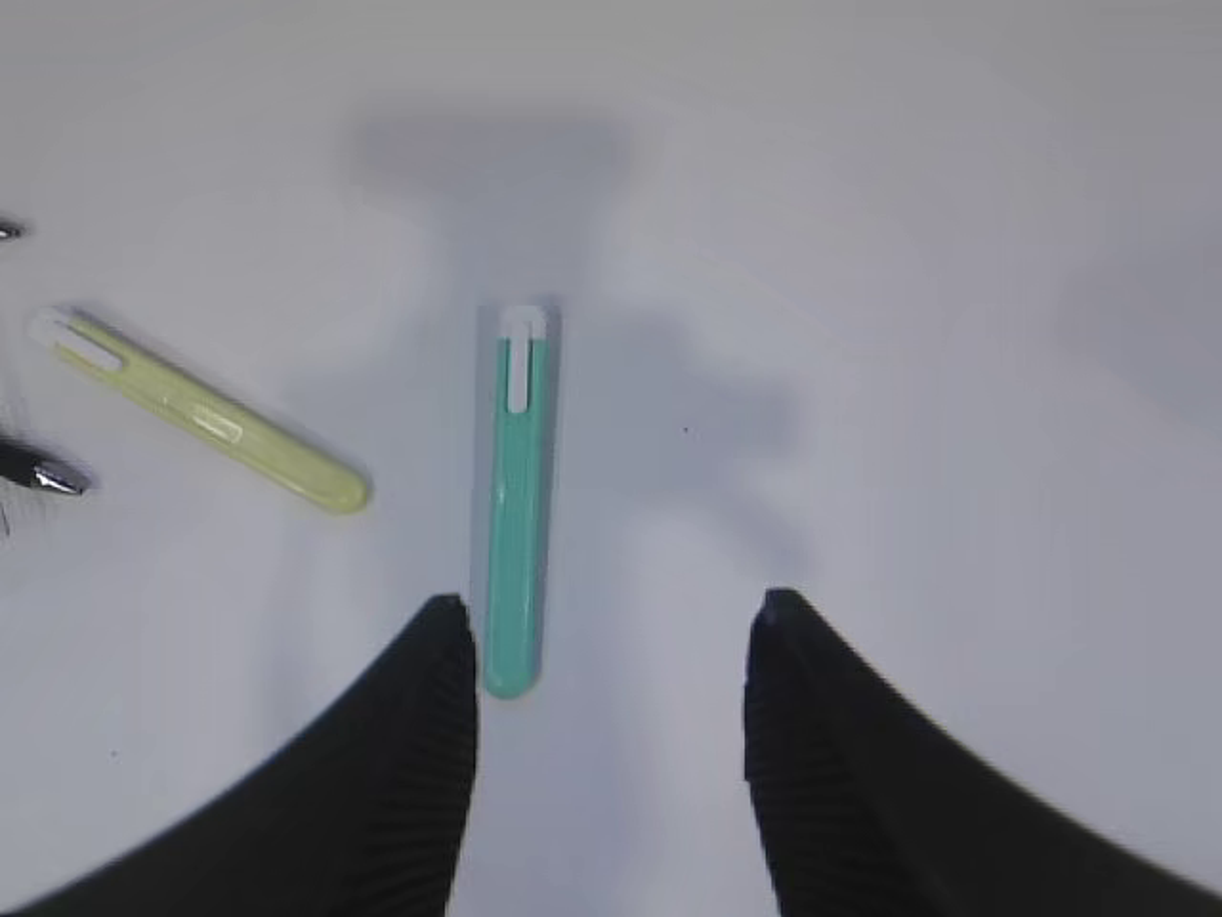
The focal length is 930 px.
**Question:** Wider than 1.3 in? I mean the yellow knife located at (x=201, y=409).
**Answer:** No.

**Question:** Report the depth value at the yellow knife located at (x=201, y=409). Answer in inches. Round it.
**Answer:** ~12 in.

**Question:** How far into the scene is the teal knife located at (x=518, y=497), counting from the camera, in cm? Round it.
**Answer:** ~30 cm.

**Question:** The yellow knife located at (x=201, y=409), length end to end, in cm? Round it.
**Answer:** ~13 cm.

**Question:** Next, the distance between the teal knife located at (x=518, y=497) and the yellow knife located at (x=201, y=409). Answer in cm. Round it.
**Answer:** ~11 cm.

